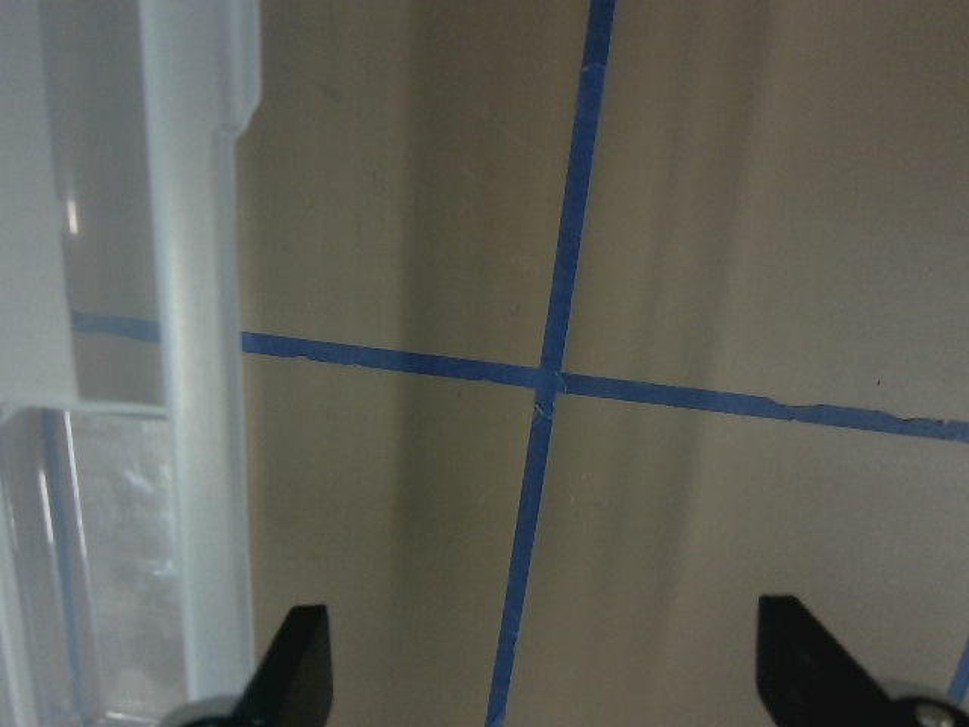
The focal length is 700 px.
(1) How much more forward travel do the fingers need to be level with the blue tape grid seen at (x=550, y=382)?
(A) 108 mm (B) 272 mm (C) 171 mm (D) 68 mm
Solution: C
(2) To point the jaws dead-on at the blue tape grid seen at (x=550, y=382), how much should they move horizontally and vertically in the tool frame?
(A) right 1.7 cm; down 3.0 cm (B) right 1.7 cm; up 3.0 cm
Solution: B
